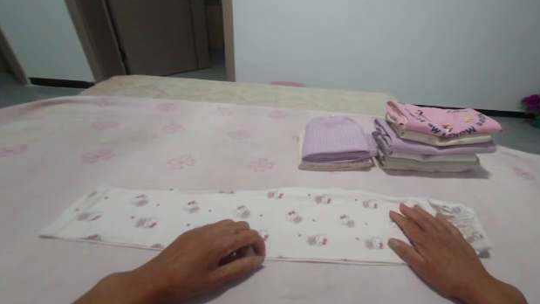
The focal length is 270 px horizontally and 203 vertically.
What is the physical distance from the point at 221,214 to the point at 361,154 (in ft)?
0.91

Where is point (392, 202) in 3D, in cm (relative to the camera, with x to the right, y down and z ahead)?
(21.2, 11.6, 45.5)

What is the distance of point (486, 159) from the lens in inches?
23.23

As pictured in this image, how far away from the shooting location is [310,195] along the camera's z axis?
467 mm

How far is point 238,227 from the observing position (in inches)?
15.17

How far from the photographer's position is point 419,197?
1.502 ft

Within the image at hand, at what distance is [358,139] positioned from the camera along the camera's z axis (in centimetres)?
52.8

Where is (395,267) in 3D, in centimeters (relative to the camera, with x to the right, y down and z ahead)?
(16.6, 20.1, 35.9)

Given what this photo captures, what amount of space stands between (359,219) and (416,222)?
8.6cm

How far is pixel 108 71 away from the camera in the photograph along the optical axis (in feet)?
6.93

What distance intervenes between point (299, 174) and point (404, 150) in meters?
0.21

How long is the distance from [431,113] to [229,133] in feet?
1.51

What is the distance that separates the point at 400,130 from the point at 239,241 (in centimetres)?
35.5

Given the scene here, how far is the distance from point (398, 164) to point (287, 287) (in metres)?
0.34

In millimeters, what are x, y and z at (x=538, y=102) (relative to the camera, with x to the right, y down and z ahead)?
(2104, -492, 1712)

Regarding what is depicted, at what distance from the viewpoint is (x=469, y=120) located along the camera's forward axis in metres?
0.45

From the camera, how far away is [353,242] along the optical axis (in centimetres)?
39.3

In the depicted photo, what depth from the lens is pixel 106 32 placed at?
1913 millimetres
